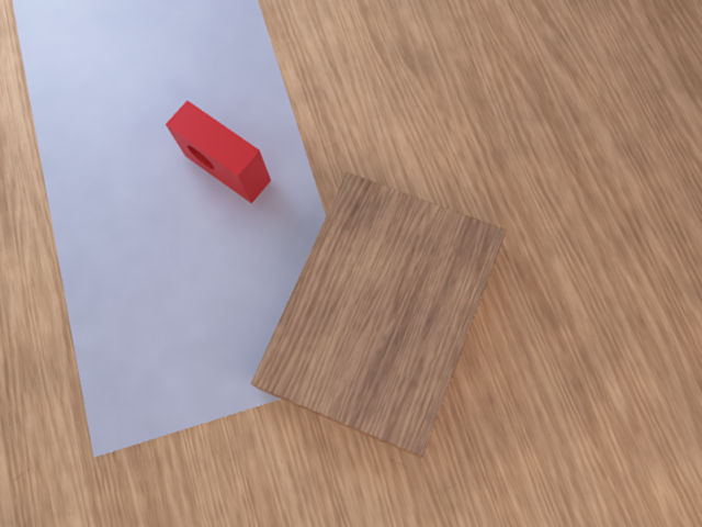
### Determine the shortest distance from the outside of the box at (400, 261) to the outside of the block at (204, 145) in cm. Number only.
7.6

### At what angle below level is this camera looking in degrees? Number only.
73

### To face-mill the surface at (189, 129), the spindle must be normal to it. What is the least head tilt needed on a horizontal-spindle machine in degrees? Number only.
90

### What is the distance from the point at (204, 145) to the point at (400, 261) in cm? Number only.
21.1

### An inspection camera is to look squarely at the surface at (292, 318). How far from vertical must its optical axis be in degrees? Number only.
0

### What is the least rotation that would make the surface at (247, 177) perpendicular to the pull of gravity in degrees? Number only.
90

